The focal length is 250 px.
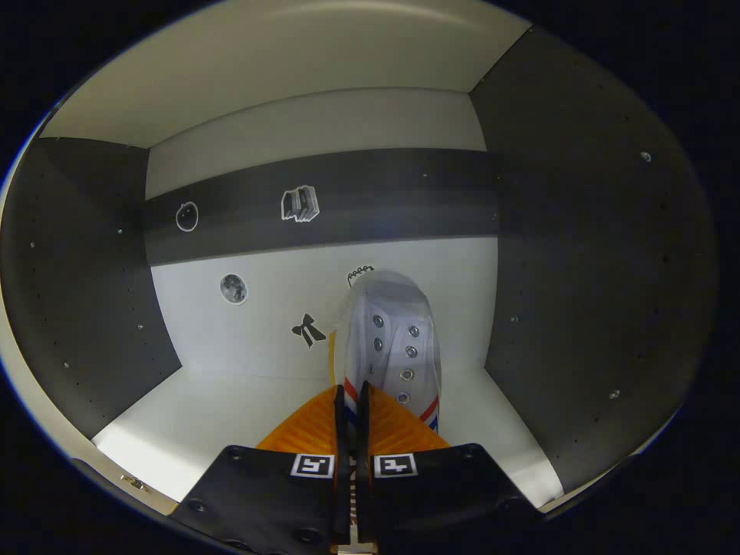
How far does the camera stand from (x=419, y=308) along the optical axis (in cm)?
18.0

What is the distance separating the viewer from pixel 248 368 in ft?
1.021

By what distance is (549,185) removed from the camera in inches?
5.91

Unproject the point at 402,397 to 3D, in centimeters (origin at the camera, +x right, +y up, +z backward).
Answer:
(2.3, -9.0, -14.6)

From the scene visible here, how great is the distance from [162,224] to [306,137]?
253 millimetres

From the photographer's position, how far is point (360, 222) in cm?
26.9

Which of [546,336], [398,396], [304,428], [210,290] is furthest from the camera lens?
[210,290]

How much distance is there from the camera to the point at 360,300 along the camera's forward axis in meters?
0.168

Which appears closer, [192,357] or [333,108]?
[333,108]

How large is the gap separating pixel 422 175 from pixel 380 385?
9.62 inches

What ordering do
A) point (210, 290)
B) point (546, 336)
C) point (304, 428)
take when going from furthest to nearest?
1. point (210, 290)
2. point (546, 336)
3. point (304, 428)

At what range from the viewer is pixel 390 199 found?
26.3 centimetres

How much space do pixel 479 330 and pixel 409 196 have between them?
20.9cm

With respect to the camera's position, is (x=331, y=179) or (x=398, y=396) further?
(x=331, y=179)

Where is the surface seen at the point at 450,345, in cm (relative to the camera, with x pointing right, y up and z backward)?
(10.8, -10.1, -30.2)

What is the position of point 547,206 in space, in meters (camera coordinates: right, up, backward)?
(0.151, 0.068, -0.161)

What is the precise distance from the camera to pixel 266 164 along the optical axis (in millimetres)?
252

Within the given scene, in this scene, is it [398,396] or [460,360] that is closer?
[398,396]

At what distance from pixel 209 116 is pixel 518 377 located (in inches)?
21.48

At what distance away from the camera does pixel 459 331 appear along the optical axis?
298 mm

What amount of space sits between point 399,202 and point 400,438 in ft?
0.822

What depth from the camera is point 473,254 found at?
0.276 meters

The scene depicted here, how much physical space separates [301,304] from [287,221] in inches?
4.51
